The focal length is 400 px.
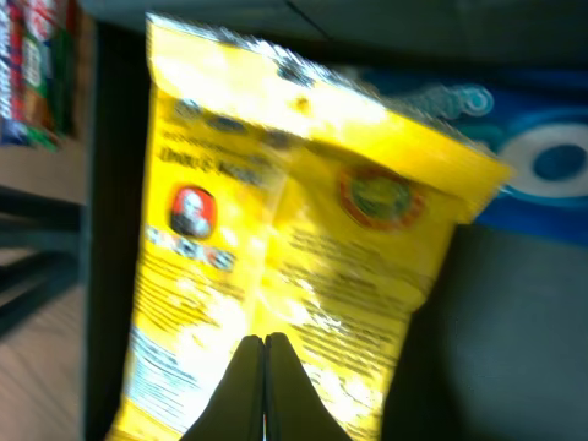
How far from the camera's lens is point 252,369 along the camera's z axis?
76mm

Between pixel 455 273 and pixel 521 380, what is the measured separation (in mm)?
47

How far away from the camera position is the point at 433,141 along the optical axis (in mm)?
115

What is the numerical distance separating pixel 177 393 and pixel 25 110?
0.228 metres

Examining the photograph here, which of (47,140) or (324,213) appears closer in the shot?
(324,213)

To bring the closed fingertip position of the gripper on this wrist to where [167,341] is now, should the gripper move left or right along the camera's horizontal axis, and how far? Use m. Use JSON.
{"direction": "left", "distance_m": 0.037}

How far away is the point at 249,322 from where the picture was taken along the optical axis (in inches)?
5.21

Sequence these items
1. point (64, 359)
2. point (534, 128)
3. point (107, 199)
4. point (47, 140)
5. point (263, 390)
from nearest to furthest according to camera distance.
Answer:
point (263, 390) < point (534, 128) < point (107, 199) < point (47, 140) < point (64, 359)

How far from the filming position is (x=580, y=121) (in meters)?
0.118

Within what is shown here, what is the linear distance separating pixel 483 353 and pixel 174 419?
124 mm

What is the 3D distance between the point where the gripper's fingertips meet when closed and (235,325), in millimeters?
40

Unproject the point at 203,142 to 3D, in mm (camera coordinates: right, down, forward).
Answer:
(-31, -26, 132)

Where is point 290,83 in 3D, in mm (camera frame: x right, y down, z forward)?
(-1, -41, 120)

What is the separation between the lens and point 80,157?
0.262 m

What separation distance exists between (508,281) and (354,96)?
0.096 metres

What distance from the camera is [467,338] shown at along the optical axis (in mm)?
167

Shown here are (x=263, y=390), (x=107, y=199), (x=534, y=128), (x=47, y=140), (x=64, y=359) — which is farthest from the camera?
(x=64, y=359)

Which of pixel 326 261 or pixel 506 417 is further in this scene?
pixel 506 417

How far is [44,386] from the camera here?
12.59 inches

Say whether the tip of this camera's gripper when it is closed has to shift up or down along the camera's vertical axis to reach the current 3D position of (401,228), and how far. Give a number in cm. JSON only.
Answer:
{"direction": "up", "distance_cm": 3.2}

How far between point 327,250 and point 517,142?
65 mm

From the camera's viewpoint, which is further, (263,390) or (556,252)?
(556,252)

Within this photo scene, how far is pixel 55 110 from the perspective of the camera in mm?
250

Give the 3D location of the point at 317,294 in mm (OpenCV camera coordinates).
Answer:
(7, 23, 126)

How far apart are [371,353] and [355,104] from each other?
0.076 m

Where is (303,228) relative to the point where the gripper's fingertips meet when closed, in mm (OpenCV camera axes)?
(11, -32, 30)

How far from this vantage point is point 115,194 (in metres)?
0.148
